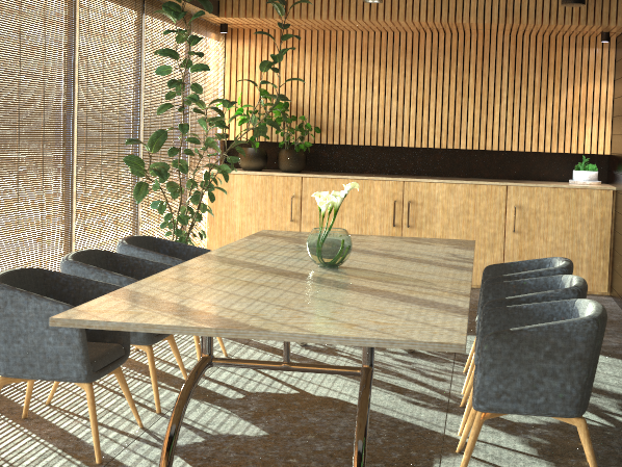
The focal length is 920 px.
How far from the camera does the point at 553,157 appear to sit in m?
11.4

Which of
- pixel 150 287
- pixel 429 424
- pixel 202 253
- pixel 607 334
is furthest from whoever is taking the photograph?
pixel 607 334

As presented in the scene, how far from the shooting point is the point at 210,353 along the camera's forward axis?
479 cm

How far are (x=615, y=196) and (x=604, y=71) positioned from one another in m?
1.60

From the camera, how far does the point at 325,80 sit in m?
11.6

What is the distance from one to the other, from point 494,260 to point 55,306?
6871 millimetres

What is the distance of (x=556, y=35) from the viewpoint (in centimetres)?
1105

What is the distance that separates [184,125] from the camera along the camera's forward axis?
8875 mm

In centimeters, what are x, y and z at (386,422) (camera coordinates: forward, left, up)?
(577, -47, -117)

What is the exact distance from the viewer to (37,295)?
4.98 metres

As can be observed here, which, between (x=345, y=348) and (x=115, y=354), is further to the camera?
(x=345, y=348)

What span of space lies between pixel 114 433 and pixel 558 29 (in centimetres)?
719

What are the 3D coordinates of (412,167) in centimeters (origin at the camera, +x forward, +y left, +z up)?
(1170, -130, 84)

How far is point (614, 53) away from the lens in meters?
10.9

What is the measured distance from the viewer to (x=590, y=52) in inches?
431

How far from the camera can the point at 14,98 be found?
22.0 ft

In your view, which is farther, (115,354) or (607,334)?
(607,334)

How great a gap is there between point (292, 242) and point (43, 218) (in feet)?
6.39

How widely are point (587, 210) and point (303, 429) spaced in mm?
6103

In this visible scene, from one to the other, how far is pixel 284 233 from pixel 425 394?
6.62 feet

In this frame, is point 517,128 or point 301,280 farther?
point 517,128

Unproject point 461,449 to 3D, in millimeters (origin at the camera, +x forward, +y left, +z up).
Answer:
(5237, -851, -1222)

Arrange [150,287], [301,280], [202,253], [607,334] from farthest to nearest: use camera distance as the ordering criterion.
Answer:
[607,334] → [202,253] → [301,280] → [150,287]
